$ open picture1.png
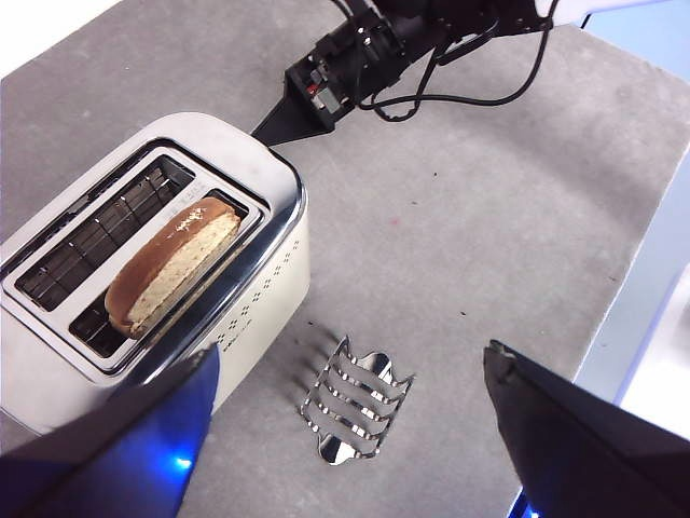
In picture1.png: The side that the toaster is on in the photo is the left.
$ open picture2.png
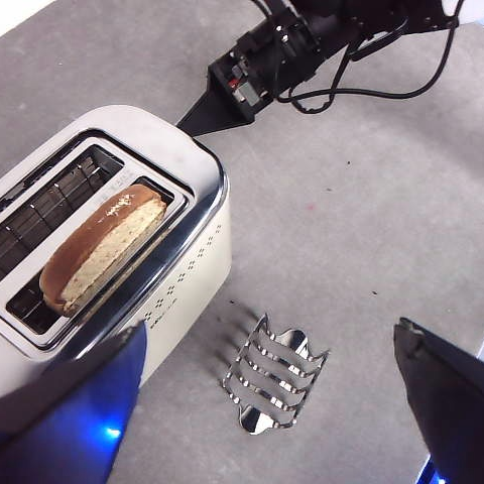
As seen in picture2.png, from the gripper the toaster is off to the left.
